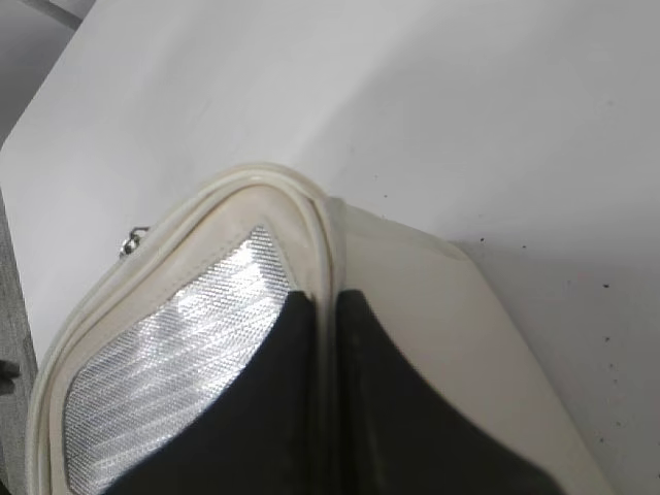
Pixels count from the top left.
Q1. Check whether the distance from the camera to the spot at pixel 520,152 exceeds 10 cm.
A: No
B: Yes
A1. B

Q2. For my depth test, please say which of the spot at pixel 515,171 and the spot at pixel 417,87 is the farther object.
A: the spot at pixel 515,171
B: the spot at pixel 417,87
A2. B

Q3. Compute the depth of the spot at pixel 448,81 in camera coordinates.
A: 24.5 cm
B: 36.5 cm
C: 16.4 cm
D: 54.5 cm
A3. A

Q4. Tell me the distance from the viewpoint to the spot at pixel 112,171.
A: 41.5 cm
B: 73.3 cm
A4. A

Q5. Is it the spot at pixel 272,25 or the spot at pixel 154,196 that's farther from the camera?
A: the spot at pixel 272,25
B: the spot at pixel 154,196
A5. B

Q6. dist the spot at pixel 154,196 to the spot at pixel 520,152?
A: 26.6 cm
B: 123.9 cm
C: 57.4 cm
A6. A

